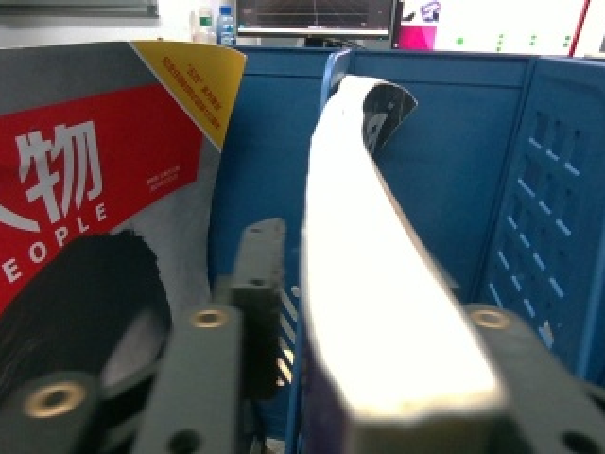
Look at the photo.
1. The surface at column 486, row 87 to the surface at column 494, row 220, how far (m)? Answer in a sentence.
The real-world distance between the surface at column 486, row 87 and the surface at column 494, row 220 is approximately 0.065 m.
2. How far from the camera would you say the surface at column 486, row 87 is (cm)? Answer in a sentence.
The distance between the lens and the surface at column 486, row 87 is 19.1 cm.
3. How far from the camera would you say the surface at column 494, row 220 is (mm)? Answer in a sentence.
The depth of the surface at column 494, row 220 is 210 mm.
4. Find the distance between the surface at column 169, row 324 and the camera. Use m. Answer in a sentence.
The depth of the surface at column 169, row 324 is 0.197 m.
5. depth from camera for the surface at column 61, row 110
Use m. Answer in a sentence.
The distance between the lens and the surface at column 61, row 110 is 0.118 m.
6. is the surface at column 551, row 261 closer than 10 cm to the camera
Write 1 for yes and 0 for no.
0
